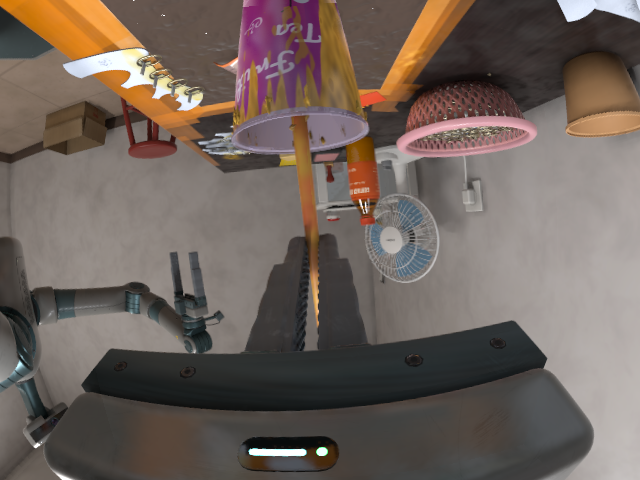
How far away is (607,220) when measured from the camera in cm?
34.1

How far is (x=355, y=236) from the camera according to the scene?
196.7 centimetres

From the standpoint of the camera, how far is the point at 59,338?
1783mm

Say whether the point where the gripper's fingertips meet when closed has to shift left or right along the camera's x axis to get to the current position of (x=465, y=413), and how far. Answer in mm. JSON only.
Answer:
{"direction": "right", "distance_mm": 33}

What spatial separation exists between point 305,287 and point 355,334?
0.07 m

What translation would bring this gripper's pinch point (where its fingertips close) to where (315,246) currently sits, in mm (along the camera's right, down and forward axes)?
(1, -4, -10)

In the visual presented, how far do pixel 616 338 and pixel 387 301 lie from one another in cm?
141.6

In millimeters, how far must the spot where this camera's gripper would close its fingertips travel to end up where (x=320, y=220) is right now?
1736

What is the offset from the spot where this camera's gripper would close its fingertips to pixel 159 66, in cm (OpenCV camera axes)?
(-17.3, -19.9, 5.4)

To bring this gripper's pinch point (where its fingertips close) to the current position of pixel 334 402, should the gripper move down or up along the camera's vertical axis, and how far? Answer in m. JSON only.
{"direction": "down", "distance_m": 0.027}

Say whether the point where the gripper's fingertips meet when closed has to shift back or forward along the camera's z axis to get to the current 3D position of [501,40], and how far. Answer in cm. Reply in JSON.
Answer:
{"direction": "forward", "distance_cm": 4.0}

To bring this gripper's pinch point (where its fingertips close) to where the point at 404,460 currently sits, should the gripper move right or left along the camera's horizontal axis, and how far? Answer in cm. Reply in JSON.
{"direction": "right", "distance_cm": 1.9}

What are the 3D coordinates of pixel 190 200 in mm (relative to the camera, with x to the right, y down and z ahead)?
(-850, -259, 1849)

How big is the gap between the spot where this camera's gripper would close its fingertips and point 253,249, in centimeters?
175.3

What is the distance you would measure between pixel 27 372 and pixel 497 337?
23.95 inches

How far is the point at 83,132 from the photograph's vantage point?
54.53 inches

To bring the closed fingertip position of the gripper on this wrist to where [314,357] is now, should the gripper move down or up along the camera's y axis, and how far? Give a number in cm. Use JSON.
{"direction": "down", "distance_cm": 2.2}

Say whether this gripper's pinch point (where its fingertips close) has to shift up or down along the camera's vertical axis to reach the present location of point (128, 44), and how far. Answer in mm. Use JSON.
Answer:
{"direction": "up", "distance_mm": 195}

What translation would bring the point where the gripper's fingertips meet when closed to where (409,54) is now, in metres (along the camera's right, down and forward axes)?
(0.111, -0.229, 0.095)

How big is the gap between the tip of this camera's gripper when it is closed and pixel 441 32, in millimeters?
267
